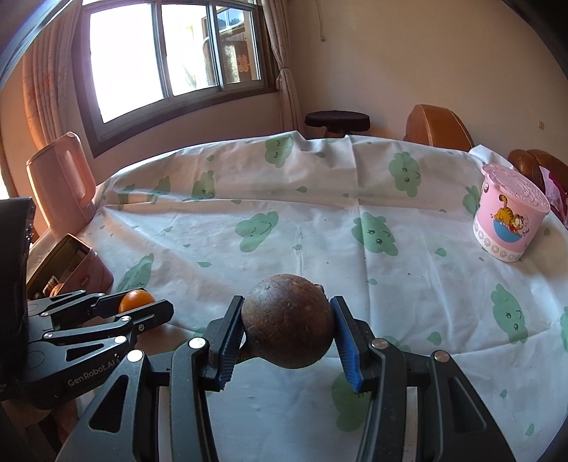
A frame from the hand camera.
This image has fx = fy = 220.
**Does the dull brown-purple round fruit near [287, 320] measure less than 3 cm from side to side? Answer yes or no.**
No

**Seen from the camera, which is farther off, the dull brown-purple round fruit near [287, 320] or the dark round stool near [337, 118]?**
The dark round stool

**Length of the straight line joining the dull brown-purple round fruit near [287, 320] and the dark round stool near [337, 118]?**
Approximately 189.2 cm

